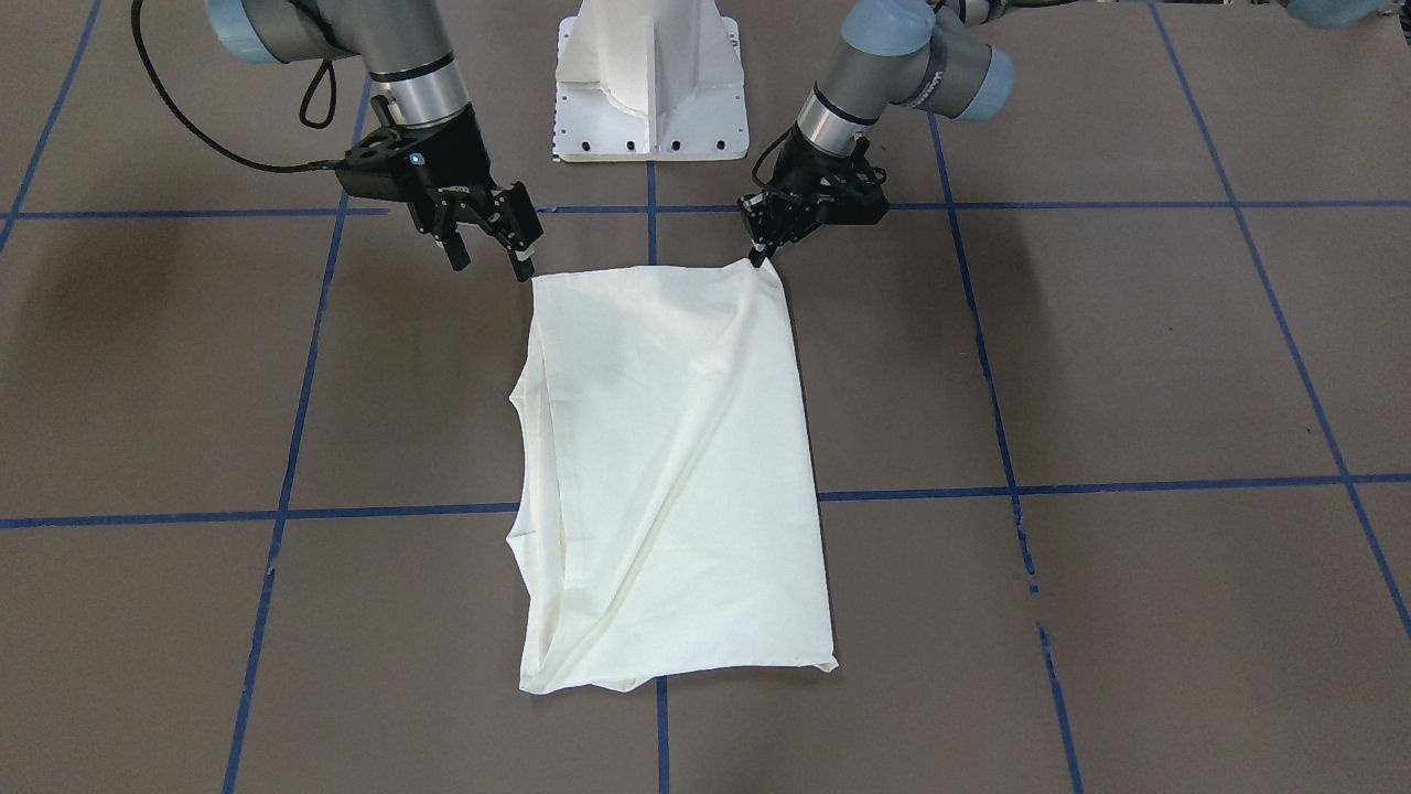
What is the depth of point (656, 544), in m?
0.803
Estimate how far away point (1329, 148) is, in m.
1.108
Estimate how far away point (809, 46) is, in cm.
113.6
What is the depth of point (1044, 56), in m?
1.144
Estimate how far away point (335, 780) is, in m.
0.707
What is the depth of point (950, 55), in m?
0.740
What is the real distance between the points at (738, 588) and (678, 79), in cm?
65.9
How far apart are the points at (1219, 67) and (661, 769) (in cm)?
127.1
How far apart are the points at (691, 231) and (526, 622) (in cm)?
52.1
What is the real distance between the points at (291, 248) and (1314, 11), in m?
1.152
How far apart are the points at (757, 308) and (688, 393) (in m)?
0.134
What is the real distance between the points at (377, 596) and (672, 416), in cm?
36.1
